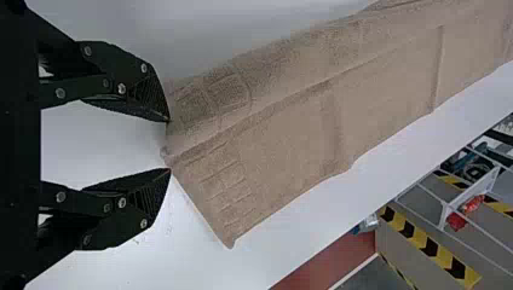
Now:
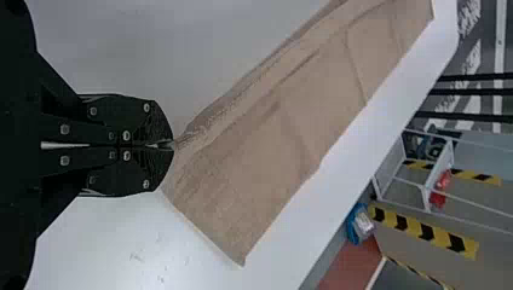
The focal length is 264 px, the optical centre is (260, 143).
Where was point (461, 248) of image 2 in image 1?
[460, 275]
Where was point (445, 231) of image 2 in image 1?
[451, 253]
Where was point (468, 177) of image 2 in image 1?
[500, 209]
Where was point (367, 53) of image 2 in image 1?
[461, 47]
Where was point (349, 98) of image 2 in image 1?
[415, 97]
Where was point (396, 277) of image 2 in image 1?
[380, 273]
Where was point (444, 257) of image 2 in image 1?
[439, 277]
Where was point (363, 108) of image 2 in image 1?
[427, 114]
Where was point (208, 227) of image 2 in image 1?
[203, 201]
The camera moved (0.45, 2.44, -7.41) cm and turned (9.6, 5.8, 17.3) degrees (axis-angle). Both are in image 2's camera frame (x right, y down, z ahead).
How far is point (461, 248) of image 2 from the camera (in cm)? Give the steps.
Match in image 1: (460, 275)
Lens distortion: small
Without the rotation = (460, 275) rotated by (-9.6, -5.8, -17.3) degrees = (470, 257)
Parallax in x = 470 - 461 = 9 px, too small to triangulate
Depth ~ 181.6 cm
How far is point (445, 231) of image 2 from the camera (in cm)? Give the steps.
Match in image 1: (451, 253)
Lens distortion: small
Without the rotation = (451, 253) rotated by (-9.6, -5.8, -17.3) degrees = (454, 238)
Parallax in x = 454 - 445 = 9 px, too small to triangulate
Depth ~ 191.1 cm
